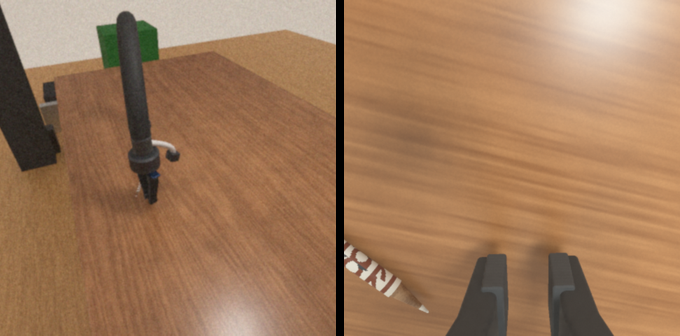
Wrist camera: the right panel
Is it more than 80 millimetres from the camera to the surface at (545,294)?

Yes

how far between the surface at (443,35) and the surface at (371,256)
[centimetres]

About 9 centimetres

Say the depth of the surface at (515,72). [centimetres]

About 10 centimetres

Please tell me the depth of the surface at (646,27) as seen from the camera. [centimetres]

About 10 centimetres

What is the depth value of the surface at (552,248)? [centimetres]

About 13 centimetres

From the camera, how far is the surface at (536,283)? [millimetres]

About 131 millimetres

